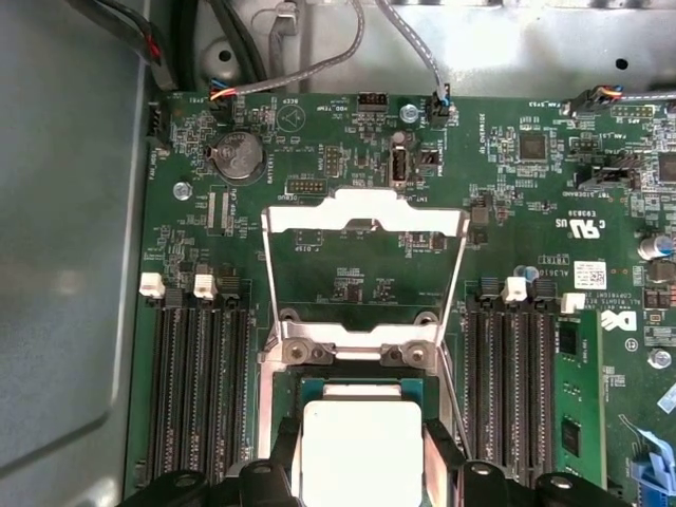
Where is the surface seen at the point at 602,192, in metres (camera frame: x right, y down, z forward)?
(0.110, -0.027, 0.172)

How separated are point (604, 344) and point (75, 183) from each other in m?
0.204

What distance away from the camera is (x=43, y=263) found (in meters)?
0.122

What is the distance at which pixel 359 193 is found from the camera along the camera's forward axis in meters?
0.169

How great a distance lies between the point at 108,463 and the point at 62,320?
0.063 m

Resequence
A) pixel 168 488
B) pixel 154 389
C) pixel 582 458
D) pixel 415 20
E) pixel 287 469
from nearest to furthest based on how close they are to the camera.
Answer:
pixel 168 488
pixel 287 469
pixel 582 458
pixel 154 389
pixel 415 20

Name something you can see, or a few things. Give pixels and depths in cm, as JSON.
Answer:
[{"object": "green module", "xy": [576, 413], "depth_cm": 14.4}, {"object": "cpu cover", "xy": [364, 217], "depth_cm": 17.0}]

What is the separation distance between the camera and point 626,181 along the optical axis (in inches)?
6.45

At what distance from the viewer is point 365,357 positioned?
160 millimetres

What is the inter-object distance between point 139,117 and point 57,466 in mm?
132

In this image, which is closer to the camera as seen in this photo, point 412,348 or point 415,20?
point 412,348

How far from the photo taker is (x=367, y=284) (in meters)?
0.170

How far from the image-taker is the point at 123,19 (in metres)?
0.138

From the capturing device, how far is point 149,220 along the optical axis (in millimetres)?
175

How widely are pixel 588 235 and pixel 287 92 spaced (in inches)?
5.71

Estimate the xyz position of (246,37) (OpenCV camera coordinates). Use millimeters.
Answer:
(-43, -105, 196)

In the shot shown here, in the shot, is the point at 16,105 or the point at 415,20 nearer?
the point at 16,105

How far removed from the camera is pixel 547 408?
0.522ft
